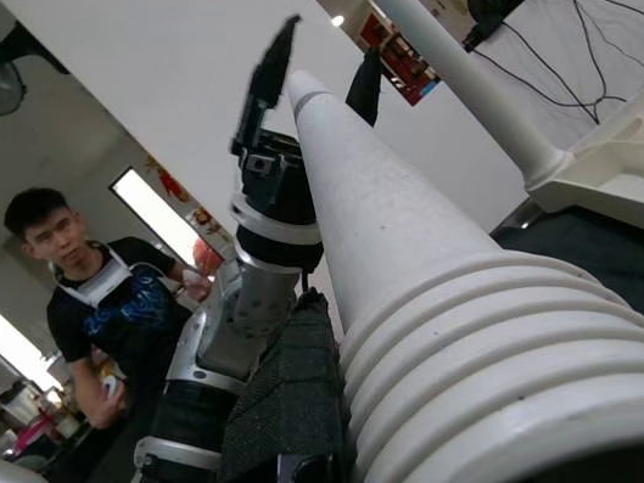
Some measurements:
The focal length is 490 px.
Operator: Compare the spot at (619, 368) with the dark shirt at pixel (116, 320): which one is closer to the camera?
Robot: the spot at (619, 368)
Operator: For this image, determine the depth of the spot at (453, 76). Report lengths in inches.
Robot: roughly 18.3in
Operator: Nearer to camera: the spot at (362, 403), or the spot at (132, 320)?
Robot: the spot at (362, 403)
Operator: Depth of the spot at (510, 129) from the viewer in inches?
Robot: roughly 19.4in
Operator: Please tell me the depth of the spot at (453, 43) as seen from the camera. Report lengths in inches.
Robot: roughly 17.5in
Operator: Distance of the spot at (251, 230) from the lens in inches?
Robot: roughly 11.5in
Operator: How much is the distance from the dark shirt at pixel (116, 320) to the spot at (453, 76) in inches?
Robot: roughly 39.0in
